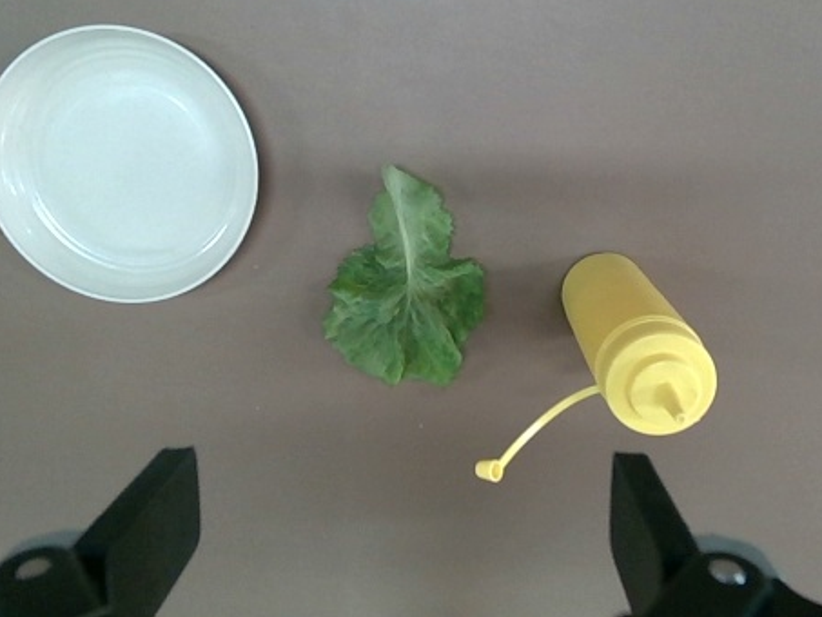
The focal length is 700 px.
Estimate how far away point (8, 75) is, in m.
0.483
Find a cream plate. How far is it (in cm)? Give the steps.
Position in the image: (117, 149)
Edges: (117, 26), (117, 300)
Size in pixels = 300 − 26 = 274 px
Real size ≈ 19.8 cm
Depth = focal length × real size ÷ size in pixels = 700 × 19.8 ÷ 274 = 50.6 cm
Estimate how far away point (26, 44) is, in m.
0.503
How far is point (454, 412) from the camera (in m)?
0.566
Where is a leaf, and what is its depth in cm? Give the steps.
Position in the image: (403, 316)
Edges: (373, 374), (447, 211)
Size in pixels = √((447 − 373)² + (374 − 211)²) = 179 px
Real size ≈ 14.1 cm
Depth = focal length × real size ÷ size in pixels = 700 × 14.1 ÷ 179 = 55.1 cm
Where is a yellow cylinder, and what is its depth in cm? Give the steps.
Position in the image: (654, 367)
Edges: (591, 369), (680, 316)
Size in pixels = √((680 − 591)² + (369 − 316)²) = 104 px
Real size ≈ 5.8 cm
Depth = focal length × real size ÷ size in pixels = 700 × 5.8 ÷ 104 = 39.0 cm
